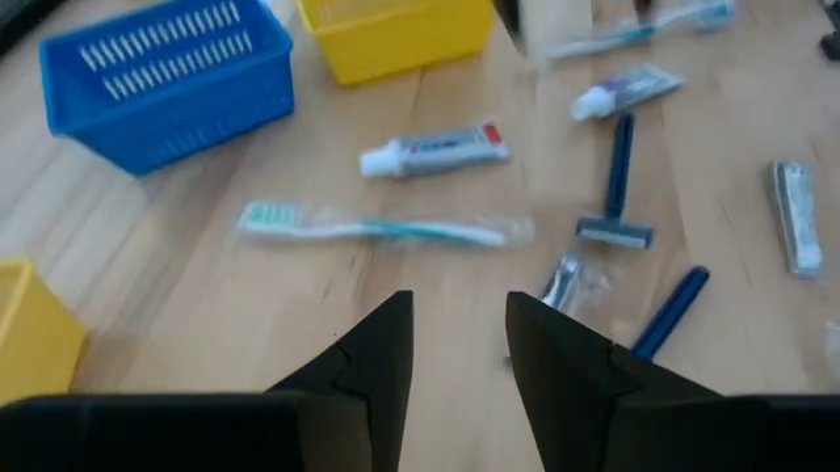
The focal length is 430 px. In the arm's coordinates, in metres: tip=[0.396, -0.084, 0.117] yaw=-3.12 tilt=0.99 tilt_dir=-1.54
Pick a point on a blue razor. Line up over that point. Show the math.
Blue razor: pixel (617, 184)
Where the gripper would land: (450, 426)
Gap right in the picture ≈ 0.112 m
Gap up in the picture ≈ 0.141 m
Picture right, in the arm's axes = (cos(yaw), sin(yaw)) = (cos(-3.12), sin(-3.12)) = (-1.000, -0.022)
Picture up, in the arm's axes = (-sin(yaw), cos(yaw)) = (0.022, -1.000)
Move = gap right × picture right + gap up × picture up = 0.112 × (-1.000, -0.022) + 0.141 × (0.022, -1.000) = (-0.109, -0.143) m
Goal = tip + move = (0.396, -0.084) + (-0.109, -0.143) = (0.287, -0.227) m
Length of the move = √((-0.109)² + (-0.143)²) = 0.180 m
Lined up to begin with (within 0.02 m)? 0.180 ≥ 0.02, so no
